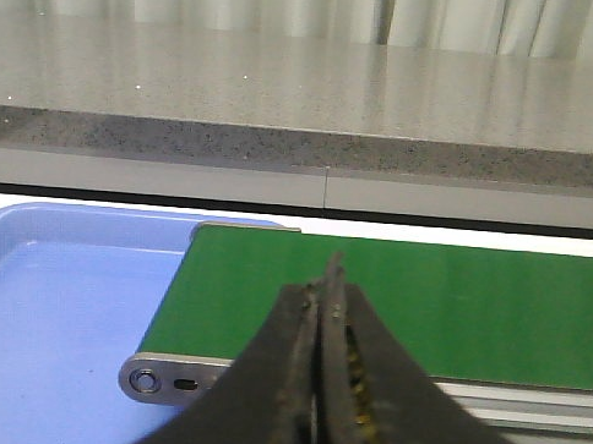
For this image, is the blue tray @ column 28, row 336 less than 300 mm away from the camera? no
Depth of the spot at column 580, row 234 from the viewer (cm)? 64 cm
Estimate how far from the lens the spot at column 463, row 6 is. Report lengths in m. 1.09 m
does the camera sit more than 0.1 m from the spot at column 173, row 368 yes
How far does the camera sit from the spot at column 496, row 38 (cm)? 111 cm
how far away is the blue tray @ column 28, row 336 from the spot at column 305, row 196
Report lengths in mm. 303 mm
